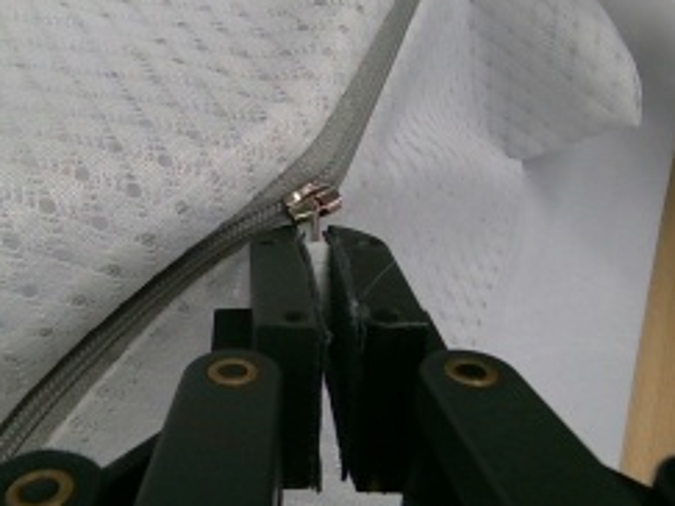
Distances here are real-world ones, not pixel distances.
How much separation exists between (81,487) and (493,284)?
154 mm

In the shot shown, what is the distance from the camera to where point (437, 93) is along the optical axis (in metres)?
0.20

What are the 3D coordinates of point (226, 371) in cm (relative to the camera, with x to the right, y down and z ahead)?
(-1.4, 1.4, 7.2)

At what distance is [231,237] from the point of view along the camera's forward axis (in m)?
0.11

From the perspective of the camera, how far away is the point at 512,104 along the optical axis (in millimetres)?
215

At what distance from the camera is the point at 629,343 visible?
0.707ft

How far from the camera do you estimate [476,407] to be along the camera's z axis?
6.6 centimetres

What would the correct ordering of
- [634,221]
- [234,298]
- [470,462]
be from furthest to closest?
[634,221], [234,298], [470,462]

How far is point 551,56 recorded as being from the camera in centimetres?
20.6

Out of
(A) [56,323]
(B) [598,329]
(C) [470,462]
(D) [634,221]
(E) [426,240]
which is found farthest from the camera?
(D) [634,221]

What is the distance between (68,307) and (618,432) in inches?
6.71

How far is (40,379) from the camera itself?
97mm

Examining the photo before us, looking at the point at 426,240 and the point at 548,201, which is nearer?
the point at 426,240

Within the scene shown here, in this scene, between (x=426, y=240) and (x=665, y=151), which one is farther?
(x=665, y=151)

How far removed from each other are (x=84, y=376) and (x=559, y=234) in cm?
16.9

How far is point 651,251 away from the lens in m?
0.24

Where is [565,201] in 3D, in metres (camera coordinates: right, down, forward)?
(0.079, -0.018, 0.226)

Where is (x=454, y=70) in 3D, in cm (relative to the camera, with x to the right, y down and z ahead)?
(3.8, -6.0, 20.9)

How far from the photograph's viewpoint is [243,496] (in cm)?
5.2

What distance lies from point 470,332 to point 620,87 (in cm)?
9.1

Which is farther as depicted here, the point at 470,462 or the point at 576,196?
the point at 576,196

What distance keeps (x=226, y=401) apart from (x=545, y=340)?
5.90 inches

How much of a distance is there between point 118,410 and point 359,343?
0.165ft
